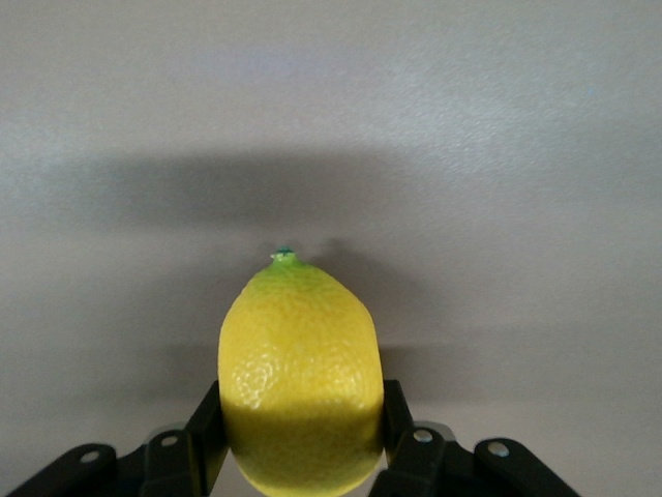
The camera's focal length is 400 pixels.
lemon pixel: (300, 361)
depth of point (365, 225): 6.6 inches
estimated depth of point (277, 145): 6.4 inches
